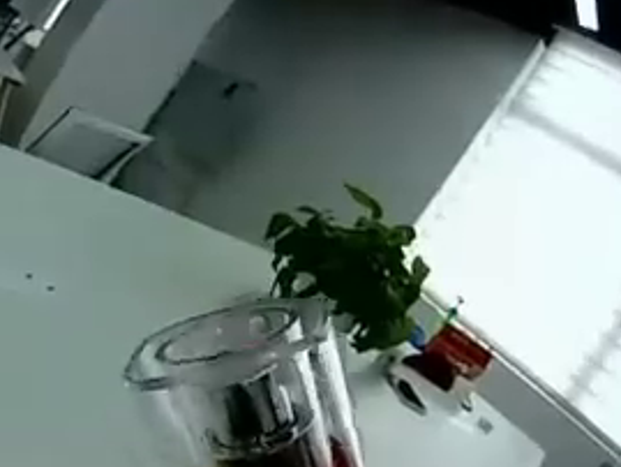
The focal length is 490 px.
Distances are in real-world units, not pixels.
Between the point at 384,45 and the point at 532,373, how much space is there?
87.51 inches

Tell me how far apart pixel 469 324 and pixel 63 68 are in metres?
2.652

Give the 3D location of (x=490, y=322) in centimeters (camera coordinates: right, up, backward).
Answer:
(93.4, -44.1, -237.6)

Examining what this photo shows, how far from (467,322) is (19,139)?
270.5cm

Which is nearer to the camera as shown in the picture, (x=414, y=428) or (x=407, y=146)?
(x=414, y=428)

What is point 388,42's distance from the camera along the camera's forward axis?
3071 millimetres

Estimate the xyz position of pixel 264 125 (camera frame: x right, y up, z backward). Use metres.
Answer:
(-0.314, 0.744, -3.307)

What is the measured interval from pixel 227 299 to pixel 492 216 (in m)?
1.942

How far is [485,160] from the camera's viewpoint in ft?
8.596

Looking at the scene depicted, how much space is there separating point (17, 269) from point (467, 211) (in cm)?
239.6

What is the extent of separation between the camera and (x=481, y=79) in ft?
8.902

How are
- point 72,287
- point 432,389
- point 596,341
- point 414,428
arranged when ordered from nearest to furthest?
point 72,287 < point 414,428 < point 432,389 < point 596,341

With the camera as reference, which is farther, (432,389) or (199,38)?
(199,38)

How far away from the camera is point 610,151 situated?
2.281 metres

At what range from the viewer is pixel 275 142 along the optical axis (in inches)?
126.92

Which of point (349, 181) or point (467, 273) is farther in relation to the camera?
point (349, 181)

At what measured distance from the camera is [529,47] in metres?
2.623

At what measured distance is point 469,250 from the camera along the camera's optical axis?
2528 mm

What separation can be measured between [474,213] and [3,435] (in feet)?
8.358

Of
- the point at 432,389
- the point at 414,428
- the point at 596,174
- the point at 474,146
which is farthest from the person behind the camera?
the point at 474,146

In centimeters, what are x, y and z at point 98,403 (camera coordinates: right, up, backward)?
(-21.2, -16.3, -43.0)

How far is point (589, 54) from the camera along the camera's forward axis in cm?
246.3

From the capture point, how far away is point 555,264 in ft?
7.501
